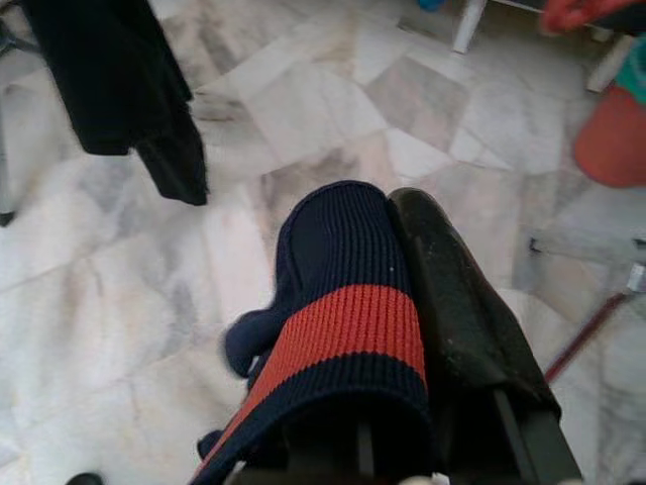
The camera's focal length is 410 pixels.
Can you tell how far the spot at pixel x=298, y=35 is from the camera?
120.3 cm.
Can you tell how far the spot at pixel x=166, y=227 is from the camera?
89.6 cm.
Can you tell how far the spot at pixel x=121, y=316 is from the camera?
80.6 cm.
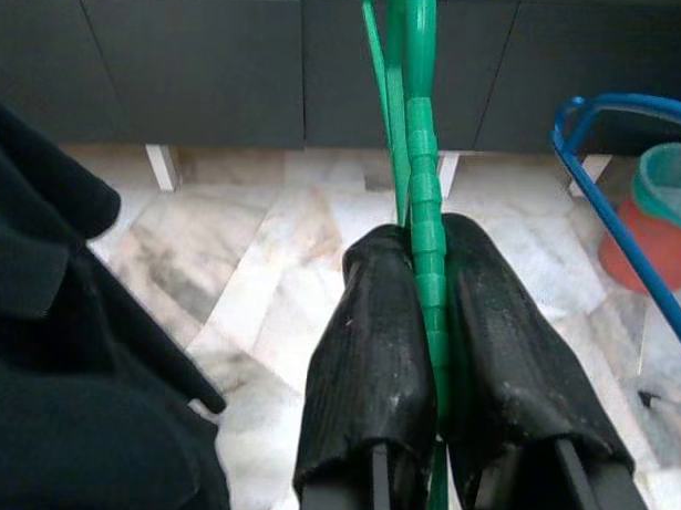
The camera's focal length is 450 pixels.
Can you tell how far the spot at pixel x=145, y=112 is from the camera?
90.9 cm.
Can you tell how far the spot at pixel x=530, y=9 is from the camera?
78.2 cm.
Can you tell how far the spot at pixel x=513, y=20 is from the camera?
79.5 cm.
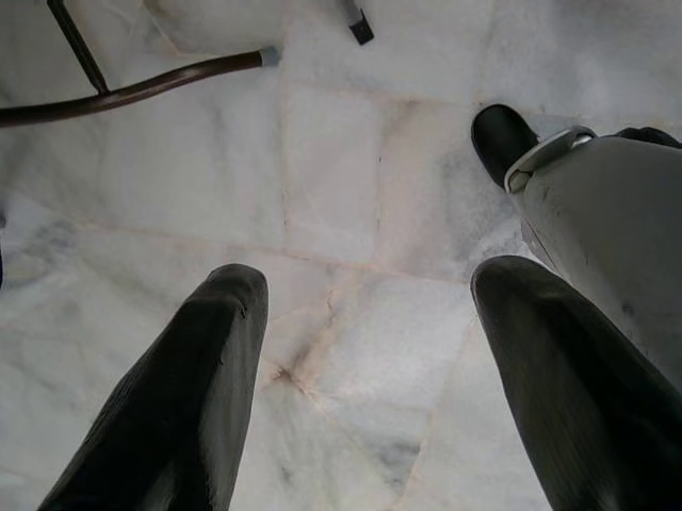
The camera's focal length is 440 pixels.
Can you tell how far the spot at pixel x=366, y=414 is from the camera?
74.7 cm.
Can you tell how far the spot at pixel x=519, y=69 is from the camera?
56.6 cm.
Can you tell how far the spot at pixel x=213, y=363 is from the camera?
6.4 cm.
